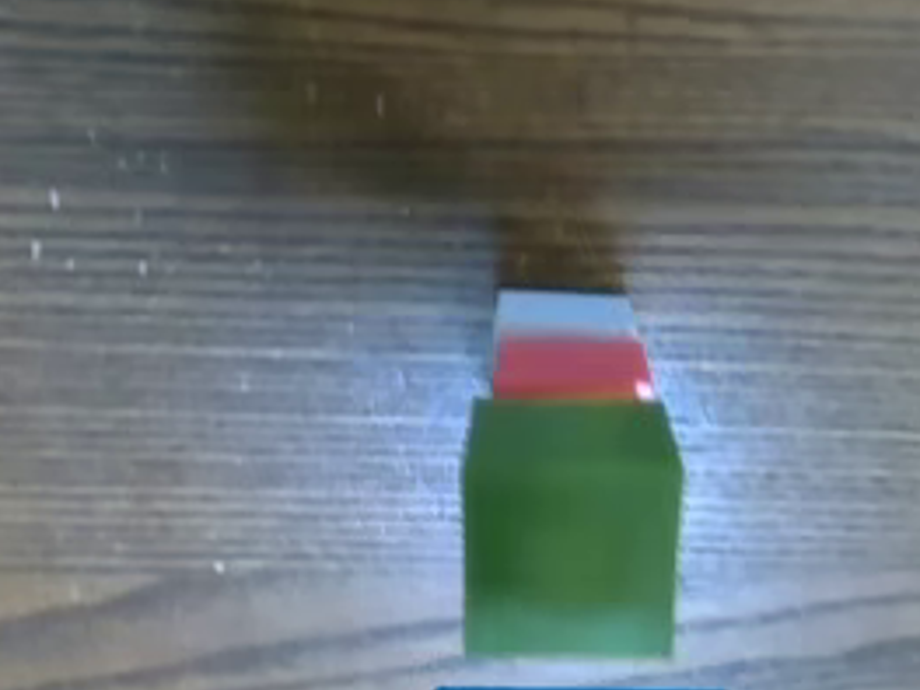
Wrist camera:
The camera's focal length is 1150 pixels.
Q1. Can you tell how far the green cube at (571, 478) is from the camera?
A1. 5.4 in

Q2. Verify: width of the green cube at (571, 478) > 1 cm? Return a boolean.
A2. true

